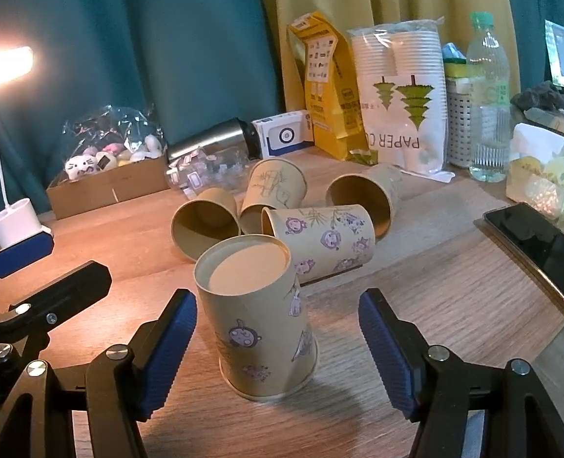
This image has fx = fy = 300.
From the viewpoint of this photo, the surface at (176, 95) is 51.2 cm away.
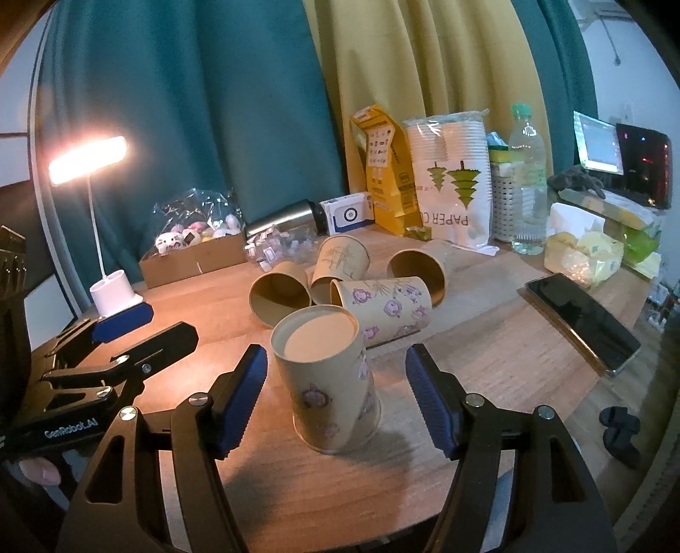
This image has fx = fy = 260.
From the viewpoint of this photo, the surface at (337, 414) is 14.0 cm away.
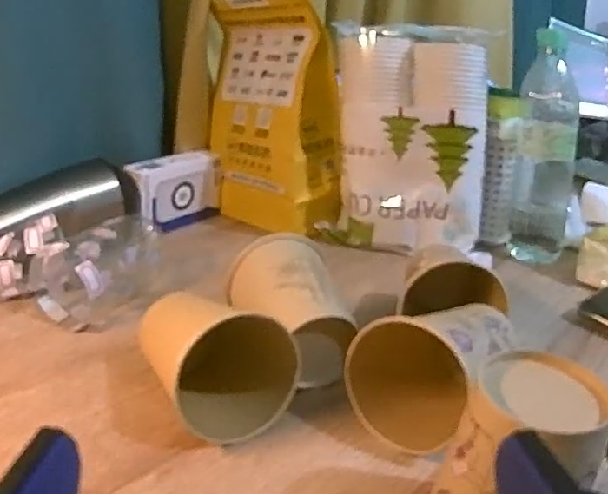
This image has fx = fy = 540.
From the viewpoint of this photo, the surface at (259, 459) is 24.4 cm away.
